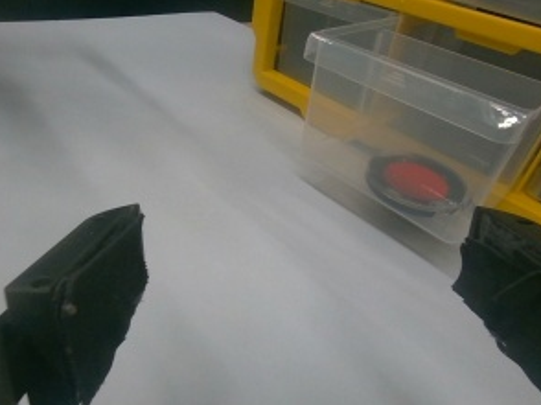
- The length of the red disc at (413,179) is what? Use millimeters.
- I make the red disc at (413,179) about 35 millimeters.
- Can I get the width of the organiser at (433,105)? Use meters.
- 0.115 meters, roughly.
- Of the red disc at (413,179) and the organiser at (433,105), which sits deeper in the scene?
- The red disc is the farther one.
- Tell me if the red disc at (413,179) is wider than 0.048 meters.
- no
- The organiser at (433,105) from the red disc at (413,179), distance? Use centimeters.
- Roughly 4.8 centimeters.
